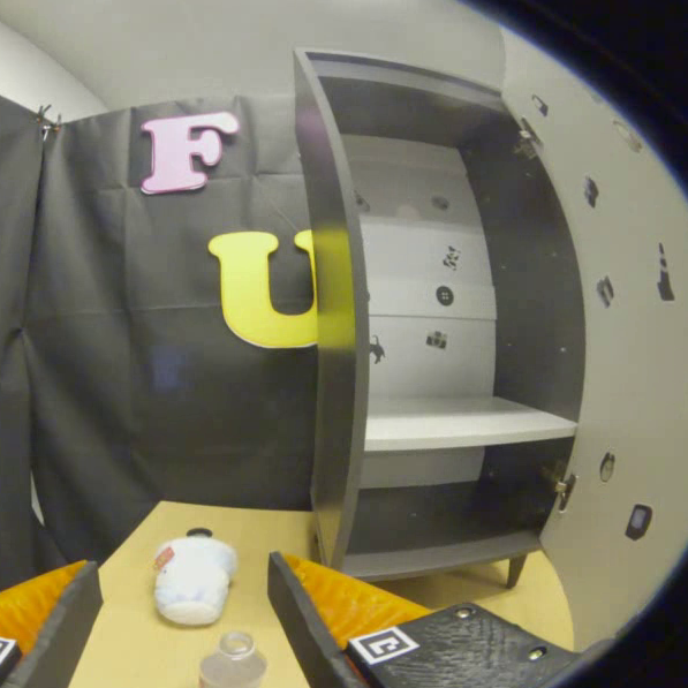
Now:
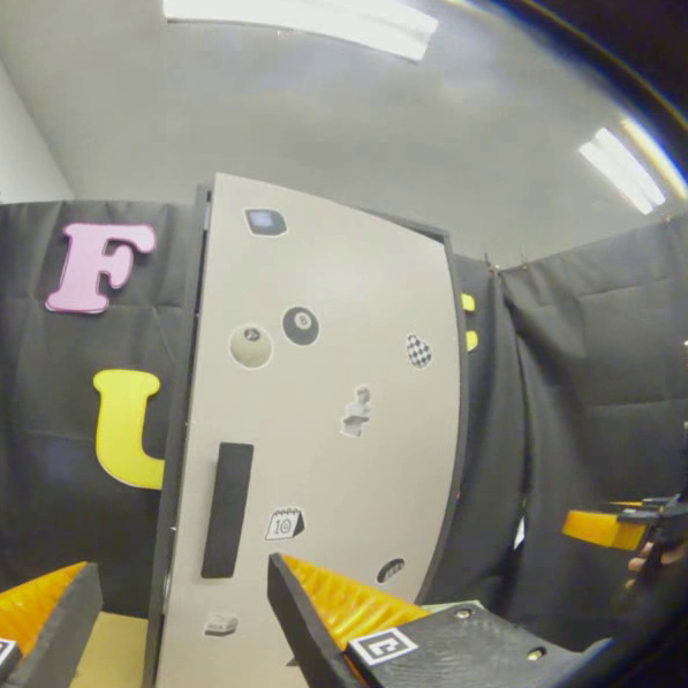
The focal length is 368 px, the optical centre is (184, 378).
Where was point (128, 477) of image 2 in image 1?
[263, 339]
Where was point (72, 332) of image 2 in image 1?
[174, 210]
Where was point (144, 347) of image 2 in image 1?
[253, 212]
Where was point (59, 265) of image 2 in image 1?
[147, 155]
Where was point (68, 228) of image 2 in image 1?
[146, 125]
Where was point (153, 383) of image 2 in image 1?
[271, 241]
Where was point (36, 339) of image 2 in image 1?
[139, 222]
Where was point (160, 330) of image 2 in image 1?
[266, 195]
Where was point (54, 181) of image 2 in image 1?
[97, 107]
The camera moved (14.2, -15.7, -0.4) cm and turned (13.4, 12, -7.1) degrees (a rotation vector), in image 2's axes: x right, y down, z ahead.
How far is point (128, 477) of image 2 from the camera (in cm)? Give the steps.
In image 1: (263, 339)
Lens distortion: too large to triangulate
Estimated depth: about 85.0 cm
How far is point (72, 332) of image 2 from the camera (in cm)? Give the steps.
In image 1: (174, 210)
Lens distortion: too large to triangulate
Estimated depth: about 96.8 cm
